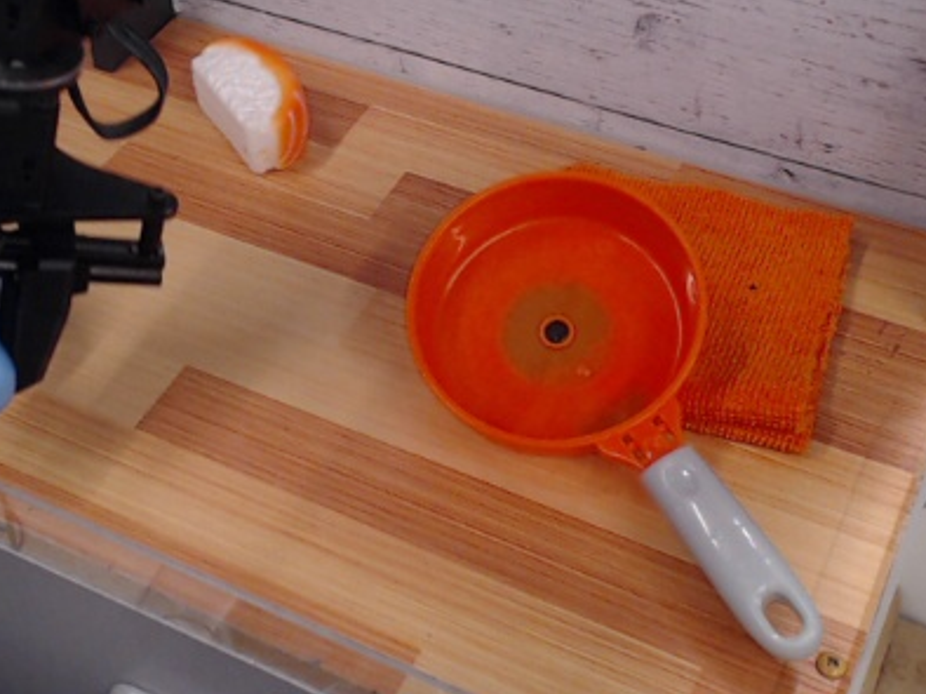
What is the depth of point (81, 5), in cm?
34.7
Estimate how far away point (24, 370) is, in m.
0.421
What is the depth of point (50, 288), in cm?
40.1
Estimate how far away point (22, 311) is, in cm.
41.6
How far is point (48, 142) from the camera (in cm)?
37.4
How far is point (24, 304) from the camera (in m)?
0.411
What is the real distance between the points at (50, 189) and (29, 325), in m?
0.041
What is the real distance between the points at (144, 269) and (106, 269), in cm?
1.1
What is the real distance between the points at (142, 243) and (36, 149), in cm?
5.0
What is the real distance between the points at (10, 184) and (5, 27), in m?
0.048
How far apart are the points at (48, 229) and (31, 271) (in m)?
0.013
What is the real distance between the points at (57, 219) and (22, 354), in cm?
4.7
